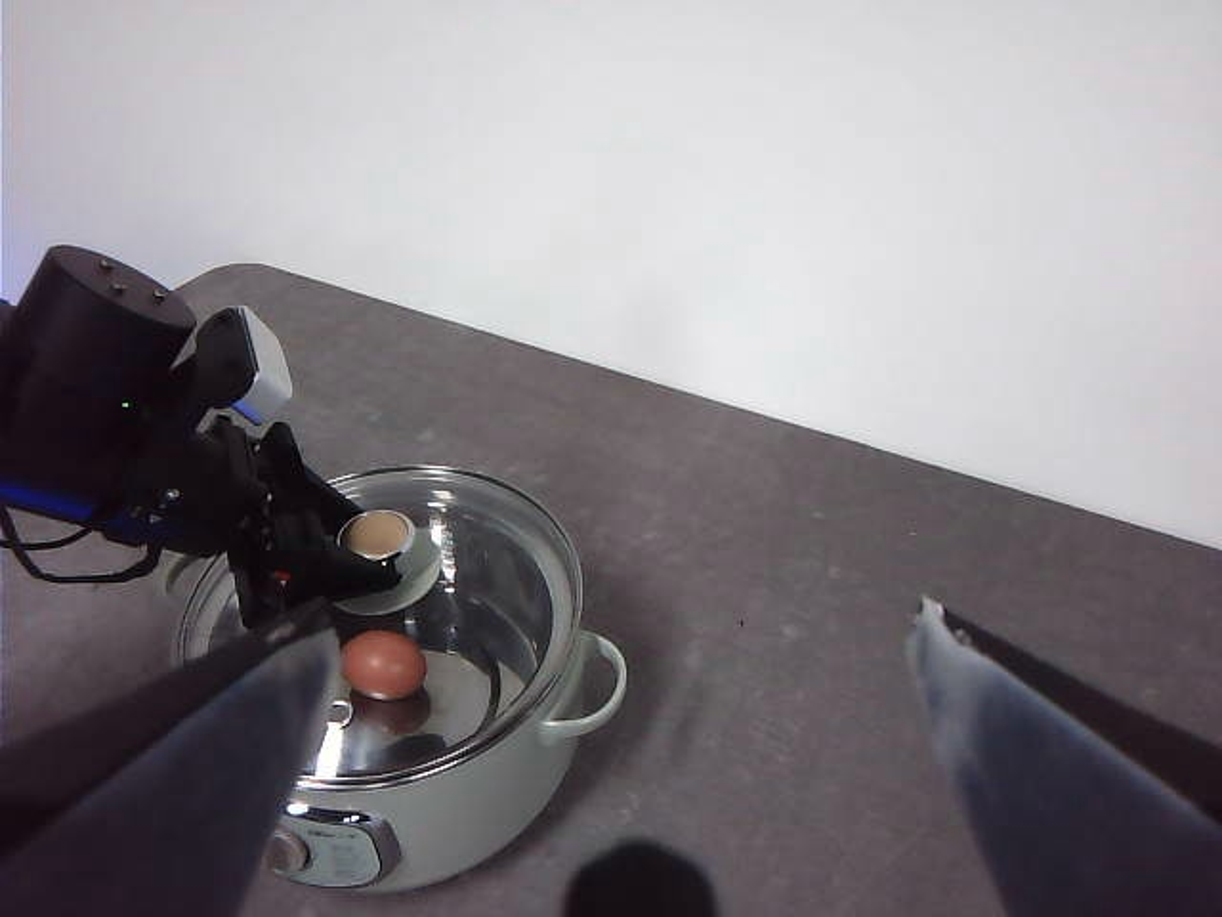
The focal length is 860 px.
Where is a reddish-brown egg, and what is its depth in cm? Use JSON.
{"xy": [384, 663], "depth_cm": 54.1}
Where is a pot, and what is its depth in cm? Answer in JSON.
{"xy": [478, 803], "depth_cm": 48.2}
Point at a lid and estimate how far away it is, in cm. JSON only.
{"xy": [487, 564], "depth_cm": 60.6}
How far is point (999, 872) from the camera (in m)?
0.109
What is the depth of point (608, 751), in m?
0.615
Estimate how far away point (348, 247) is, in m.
1.039
